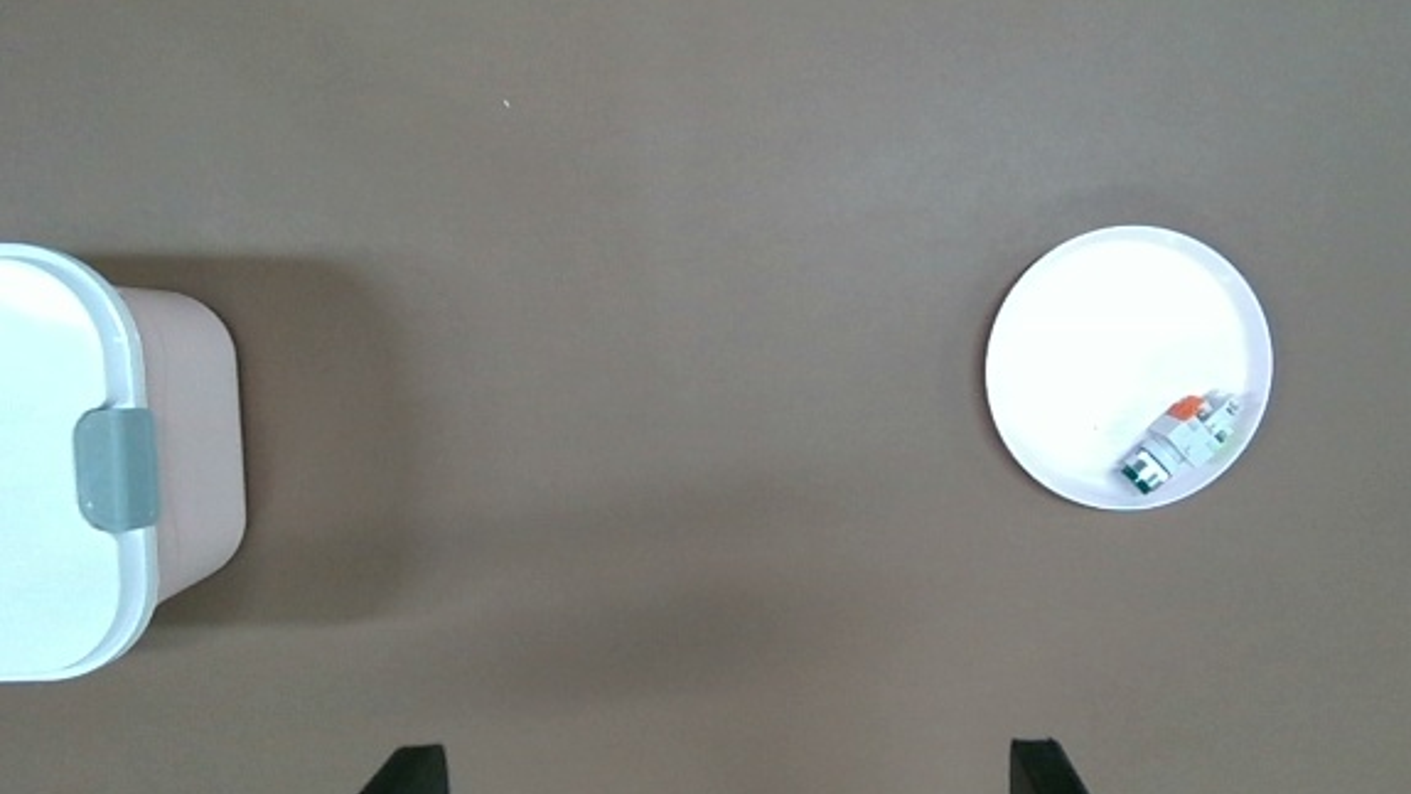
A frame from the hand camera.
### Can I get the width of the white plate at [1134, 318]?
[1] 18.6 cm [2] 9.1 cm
1

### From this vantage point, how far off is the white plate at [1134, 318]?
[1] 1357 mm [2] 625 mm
2

